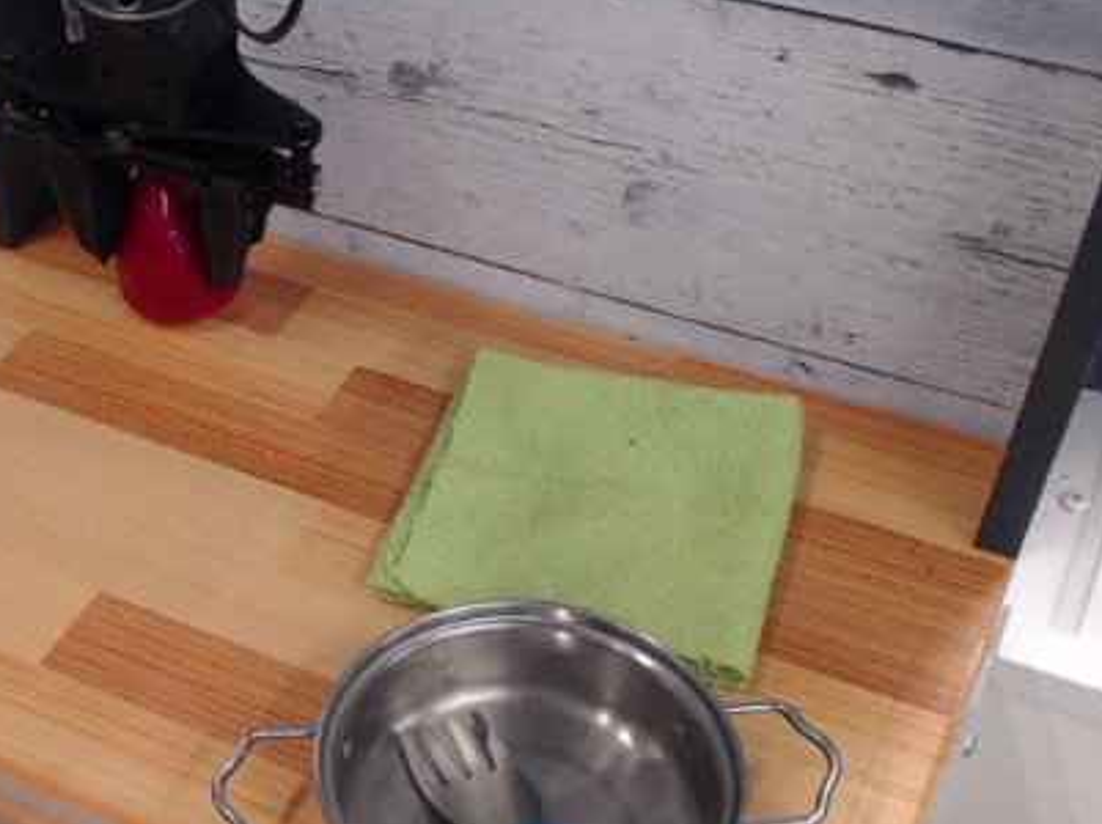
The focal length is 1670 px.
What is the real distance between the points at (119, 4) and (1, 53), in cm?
7.0
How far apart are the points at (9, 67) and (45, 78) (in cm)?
1.2
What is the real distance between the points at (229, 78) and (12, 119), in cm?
7.1
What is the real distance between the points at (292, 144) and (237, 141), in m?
0.02
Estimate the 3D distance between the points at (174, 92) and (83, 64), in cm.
4.2
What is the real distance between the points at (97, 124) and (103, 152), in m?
0.008
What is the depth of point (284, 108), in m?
0.49
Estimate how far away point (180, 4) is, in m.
0.45
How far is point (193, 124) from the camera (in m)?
0.48
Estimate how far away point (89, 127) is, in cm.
50.9
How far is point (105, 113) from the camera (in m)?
0.49
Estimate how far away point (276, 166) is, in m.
0.50
